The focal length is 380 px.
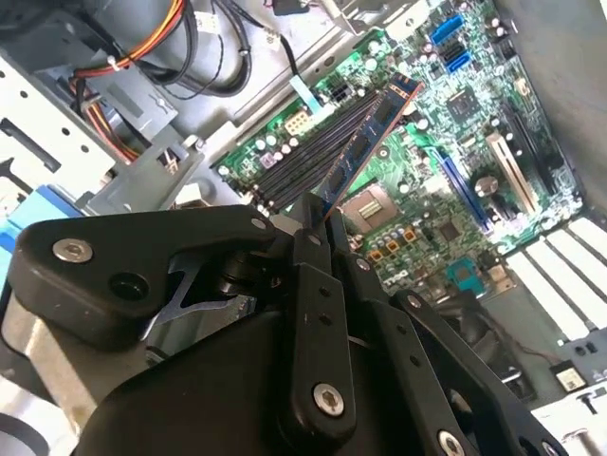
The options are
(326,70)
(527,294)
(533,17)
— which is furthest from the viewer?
(527,294)

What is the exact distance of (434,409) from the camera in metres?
0.07

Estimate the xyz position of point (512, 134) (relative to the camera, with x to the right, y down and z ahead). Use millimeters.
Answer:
(170, -75, 302)

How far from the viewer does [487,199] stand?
13.35 inches

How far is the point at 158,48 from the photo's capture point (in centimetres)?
28.8

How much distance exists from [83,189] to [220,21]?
6.84 inches

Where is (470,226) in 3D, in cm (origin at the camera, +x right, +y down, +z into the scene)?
(16.0, -0.1, 35.5)

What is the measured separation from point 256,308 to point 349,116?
225mm

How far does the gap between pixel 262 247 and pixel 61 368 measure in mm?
56

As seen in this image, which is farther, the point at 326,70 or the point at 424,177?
the point at 424,177

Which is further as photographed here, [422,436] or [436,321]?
[436,321]

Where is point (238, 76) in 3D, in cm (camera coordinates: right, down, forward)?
(-5.1, -12.1, 29.9)

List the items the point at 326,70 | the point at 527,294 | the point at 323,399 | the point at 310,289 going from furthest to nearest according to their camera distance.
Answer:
the point at 527,294
the point at 326,70
the point at 310,289
the point at 323,399

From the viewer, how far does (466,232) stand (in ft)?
1.17

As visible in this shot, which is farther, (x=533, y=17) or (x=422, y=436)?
(x=533, y=17)

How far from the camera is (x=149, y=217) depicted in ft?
0.29

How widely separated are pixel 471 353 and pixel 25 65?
0.27 meters

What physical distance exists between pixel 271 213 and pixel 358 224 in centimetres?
8.3

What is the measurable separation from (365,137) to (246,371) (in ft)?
0.34

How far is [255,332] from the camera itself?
0.260 ft

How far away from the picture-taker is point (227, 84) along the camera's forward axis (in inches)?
12.06

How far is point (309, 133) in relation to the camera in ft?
1.02

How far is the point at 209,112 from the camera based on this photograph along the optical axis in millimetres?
318
